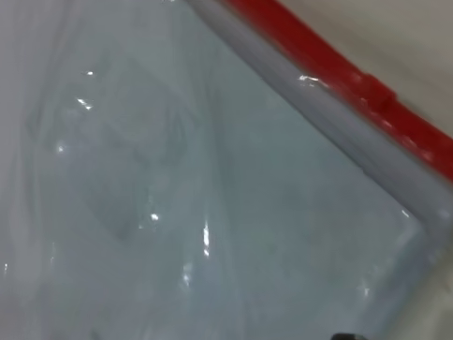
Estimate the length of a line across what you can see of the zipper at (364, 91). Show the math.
True size ≈ 1.1 cm
Opposite edges: (354, 106), (374, 78)
Apparent size = sqrt((374 - 354)^2 + (106 - 78)^2) = 34 px
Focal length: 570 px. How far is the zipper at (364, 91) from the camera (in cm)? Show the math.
Distance from the camera = focal length * true size / apparent size = 570 * 1.1 / 34 = 18.4 cm
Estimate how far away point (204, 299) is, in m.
0.224
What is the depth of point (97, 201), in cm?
26.3
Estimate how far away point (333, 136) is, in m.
0.201
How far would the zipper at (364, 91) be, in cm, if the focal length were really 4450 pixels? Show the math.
Distance from the camera = focal length * true size / apparent size = 4450 * 1.1 / 34 = 144.0 cm
